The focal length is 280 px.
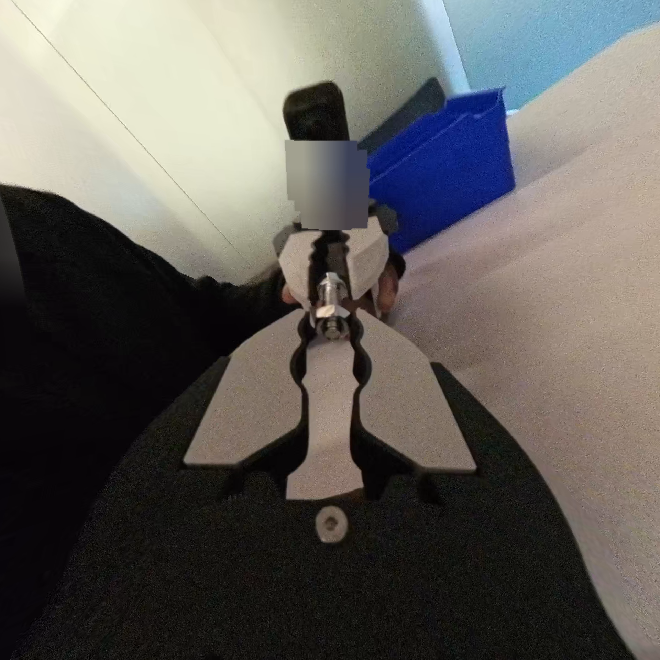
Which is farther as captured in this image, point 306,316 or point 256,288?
point 256,288

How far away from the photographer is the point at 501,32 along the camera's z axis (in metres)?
0.709

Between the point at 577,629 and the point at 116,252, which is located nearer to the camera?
the point at 577,629

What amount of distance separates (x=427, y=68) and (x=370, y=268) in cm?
134.5

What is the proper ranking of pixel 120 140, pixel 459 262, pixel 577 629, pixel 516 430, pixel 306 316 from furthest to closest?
pixel 120 140 > pixel 459 262 > pixel 516 430 > pixel 306 316 > pixel 577 629

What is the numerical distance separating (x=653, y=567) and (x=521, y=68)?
3.397 ft

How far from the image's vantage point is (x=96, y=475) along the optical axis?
20.9 centimetres

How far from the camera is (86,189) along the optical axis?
4.052 feet

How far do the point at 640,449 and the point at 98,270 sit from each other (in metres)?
0.420

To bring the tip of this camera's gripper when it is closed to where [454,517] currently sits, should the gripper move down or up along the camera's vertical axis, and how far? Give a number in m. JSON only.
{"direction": "down", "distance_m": 0.044}

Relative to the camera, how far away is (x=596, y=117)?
12.78 inches

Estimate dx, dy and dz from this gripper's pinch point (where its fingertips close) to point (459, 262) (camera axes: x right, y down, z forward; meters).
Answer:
(0.135, -0.060, 0.144)

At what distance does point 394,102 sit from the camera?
1100 millimetres

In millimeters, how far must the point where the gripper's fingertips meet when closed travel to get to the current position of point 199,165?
1396

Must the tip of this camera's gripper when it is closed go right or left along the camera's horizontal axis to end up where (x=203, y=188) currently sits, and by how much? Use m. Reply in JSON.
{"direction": "left", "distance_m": 0.572}

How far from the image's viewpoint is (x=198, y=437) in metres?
0.067

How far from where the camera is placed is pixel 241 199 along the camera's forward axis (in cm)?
128.9

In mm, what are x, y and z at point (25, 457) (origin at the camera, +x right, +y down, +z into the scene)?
(-197, 83, 179)

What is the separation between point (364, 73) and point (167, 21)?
70.3 centimetres

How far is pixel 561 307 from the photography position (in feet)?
0.600

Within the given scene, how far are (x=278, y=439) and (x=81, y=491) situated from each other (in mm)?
229

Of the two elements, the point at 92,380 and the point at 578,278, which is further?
the point at 92,380

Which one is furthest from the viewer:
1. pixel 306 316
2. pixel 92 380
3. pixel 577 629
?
pixel 92 380

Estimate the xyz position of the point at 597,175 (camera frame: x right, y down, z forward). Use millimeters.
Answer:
(244, -140, 252)

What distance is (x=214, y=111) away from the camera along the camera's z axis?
1102 millimetres

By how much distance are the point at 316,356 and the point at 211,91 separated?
1285 mm

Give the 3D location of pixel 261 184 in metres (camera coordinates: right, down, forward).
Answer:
(-0.310, -0.661, 1.257)
